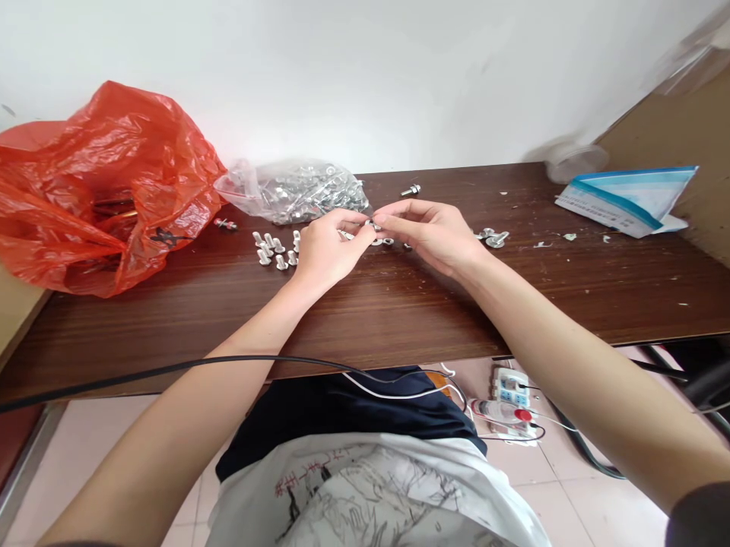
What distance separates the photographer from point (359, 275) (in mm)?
289

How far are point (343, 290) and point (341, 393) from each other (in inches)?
8.17

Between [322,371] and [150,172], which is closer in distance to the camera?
[322,371]

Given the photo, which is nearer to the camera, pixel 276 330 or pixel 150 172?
pixel 276 330

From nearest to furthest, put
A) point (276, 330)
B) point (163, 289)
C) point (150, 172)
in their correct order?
point (276, 330)
point (163, 289)
point (150, 172)

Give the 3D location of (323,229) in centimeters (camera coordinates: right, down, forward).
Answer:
(-3.9, -5.3, 22.2)

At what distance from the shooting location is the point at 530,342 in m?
0.227

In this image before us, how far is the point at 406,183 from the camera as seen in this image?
0.423 meters

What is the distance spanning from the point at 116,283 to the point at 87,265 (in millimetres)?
82

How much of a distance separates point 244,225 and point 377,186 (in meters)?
0.226

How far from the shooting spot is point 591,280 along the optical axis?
0.329 meters

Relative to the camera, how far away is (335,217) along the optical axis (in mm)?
236

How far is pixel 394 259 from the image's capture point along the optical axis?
31.4 centimetres

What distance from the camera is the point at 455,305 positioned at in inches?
11.00

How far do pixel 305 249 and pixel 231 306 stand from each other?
0.118m

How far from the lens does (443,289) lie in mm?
292

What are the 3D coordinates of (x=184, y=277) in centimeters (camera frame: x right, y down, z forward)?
(-21.2, 0.6, 25.9)

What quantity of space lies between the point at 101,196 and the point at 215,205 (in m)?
0.236

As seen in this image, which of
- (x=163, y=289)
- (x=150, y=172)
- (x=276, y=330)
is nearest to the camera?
(x=276, y=330)

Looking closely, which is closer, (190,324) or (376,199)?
(190,324)

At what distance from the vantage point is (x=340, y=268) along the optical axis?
219 mm

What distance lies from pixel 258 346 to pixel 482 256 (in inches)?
8.26

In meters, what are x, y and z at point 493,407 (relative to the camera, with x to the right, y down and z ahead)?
(0.358, 0.505, 0.755)
